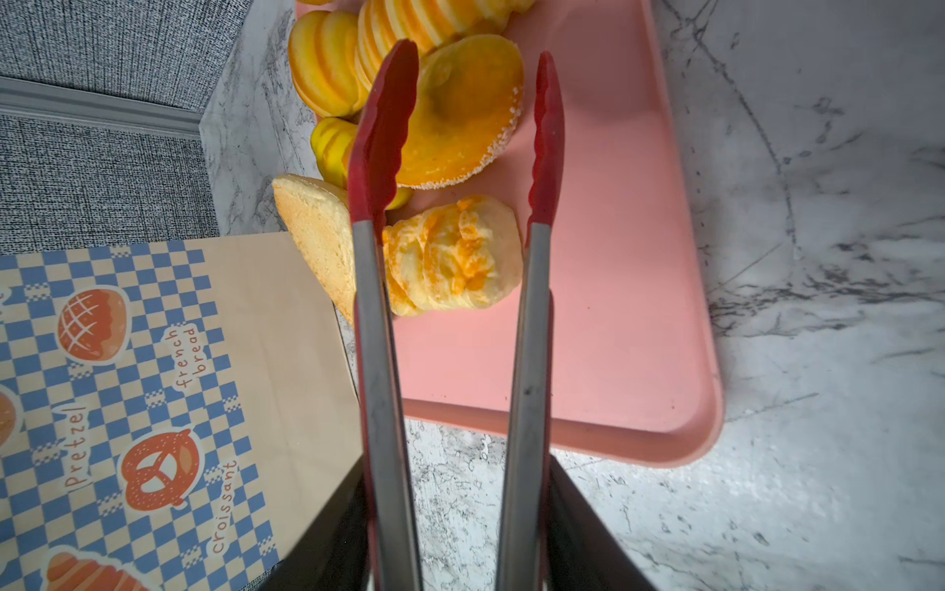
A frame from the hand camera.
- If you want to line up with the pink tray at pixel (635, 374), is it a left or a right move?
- Right
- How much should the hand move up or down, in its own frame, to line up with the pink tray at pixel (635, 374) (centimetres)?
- Down by 2.4 cm
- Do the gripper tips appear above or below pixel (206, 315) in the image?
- Below
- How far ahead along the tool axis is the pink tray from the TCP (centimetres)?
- 6.5 cm
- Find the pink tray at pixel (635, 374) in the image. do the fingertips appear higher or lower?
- Lower
